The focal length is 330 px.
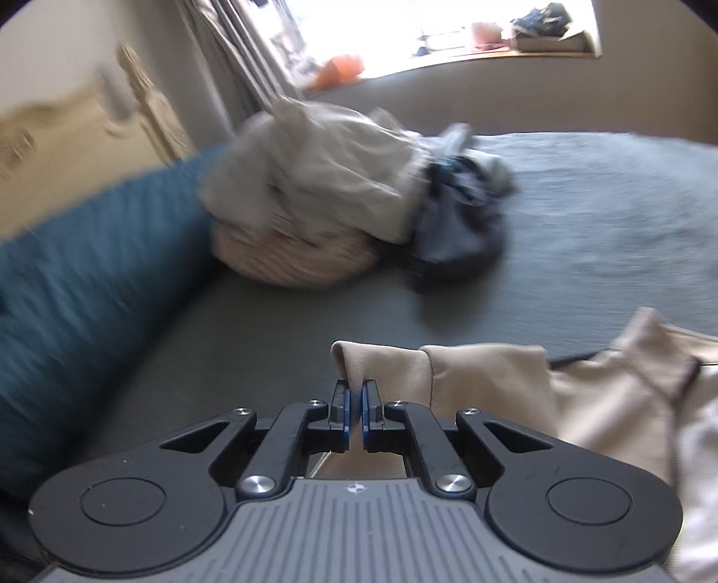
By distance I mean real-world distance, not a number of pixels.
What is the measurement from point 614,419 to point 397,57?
6.651 feet

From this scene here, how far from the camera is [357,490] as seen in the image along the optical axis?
5.8 centimetres

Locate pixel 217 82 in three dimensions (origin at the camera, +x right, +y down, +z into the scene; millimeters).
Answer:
(-619, -999, 1143)

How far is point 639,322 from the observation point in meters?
0.24

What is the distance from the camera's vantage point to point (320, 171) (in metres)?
0.46

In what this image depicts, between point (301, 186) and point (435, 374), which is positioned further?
point (301, 186)

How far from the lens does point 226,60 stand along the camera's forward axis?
1063 mm

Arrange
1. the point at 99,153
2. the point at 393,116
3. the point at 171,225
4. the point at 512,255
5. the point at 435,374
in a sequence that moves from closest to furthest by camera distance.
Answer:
the point at 435,374
the point at 512,255
the point at 171,225
the point at 99,153
the point at 393,116

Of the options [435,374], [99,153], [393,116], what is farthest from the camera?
[393,116]

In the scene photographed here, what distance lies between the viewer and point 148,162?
0.97 m

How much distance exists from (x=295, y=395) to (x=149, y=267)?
0.38 meters

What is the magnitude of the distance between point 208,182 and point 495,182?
0.48 metres

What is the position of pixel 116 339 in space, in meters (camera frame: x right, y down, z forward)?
(-0.423, 0.055, 0.476)

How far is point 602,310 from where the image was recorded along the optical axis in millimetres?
306

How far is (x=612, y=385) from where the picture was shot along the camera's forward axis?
0.773ft

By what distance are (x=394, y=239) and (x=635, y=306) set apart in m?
0.34

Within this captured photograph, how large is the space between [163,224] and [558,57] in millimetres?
1435

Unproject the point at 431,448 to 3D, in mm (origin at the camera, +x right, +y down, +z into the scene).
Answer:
(17, 33, 72)

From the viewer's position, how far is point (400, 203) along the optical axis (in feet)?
1.51

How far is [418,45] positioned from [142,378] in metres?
2.07

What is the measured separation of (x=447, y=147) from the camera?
1.850 feet

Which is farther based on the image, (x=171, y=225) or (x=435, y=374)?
(x=171, y=225)
